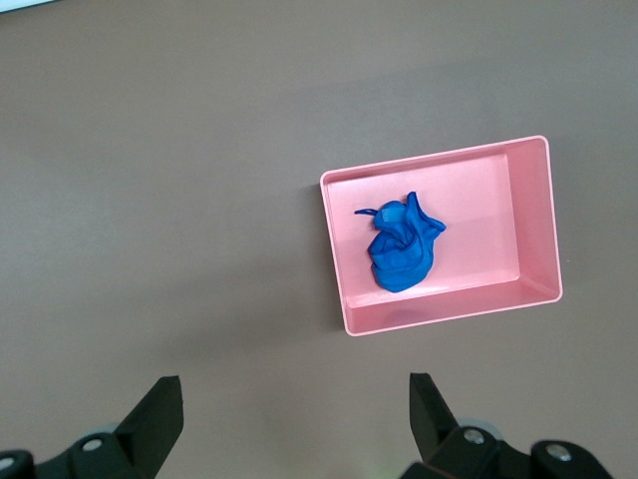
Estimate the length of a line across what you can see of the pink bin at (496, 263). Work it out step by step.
Real span ≈ 33.2 cm
Edge pixels: (333, 255), (554, 217)
Apparent span = √((554 - 333)² + (255 - 217)²) = 224 px
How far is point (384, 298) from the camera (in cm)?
65.6
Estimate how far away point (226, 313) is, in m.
0.66
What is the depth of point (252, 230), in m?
0.64
